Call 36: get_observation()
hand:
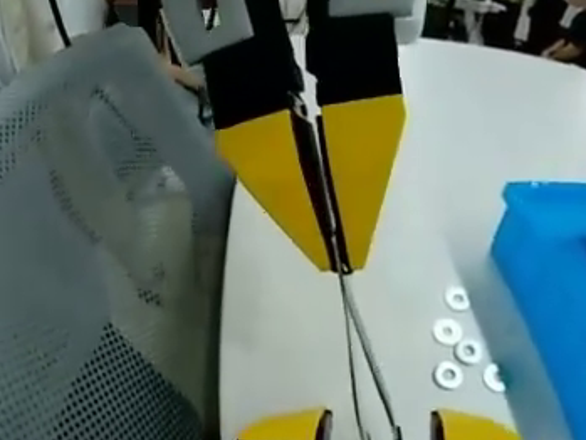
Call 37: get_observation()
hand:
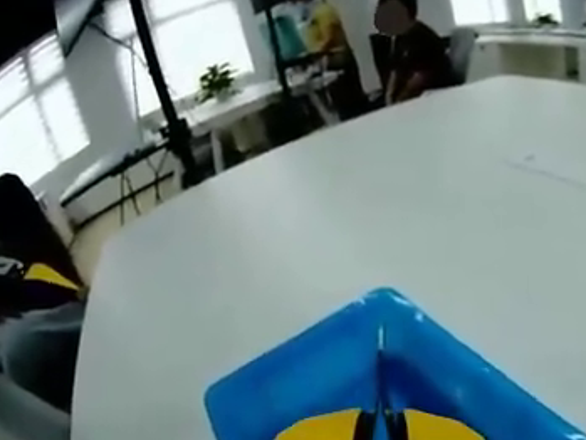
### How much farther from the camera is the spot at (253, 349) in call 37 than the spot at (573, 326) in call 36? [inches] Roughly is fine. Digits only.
5

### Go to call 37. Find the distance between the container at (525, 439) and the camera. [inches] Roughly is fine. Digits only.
4

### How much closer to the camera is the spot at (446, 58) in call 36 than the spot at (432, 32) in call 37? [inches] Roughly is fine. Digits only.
46

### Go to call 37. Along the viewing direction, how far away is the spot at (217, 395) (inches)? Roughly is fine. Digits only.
7

